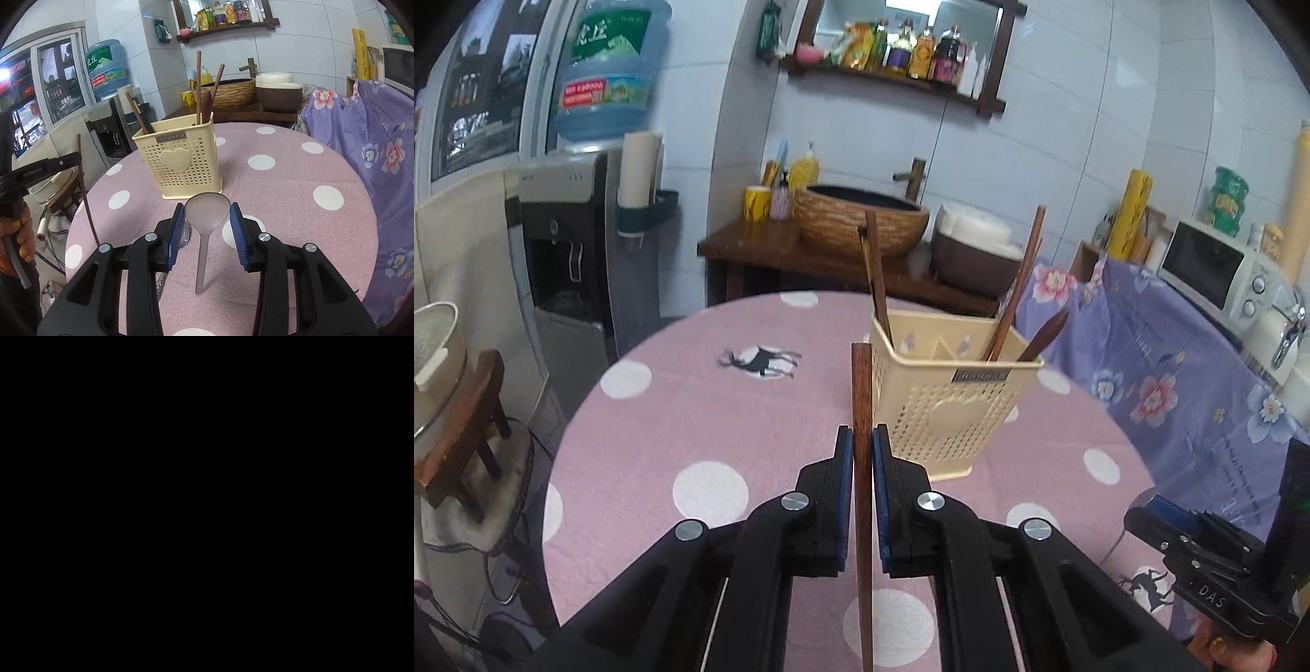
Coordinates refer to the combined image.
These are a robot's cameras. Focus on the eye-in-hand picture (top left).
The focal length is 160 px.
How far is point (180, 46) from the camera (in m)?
1.01
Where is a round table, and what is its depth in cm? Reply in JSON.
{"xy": [298, 186], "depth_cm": 29.2}
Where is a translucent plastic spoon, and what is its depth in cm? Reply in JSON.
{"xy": [207, 214], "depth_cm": 12.2}
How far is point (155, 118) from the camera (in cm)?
104.6
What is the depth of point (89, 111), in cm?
82.8
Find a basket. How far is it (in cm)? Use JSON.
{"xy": [181, 165], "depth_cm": 28.1}
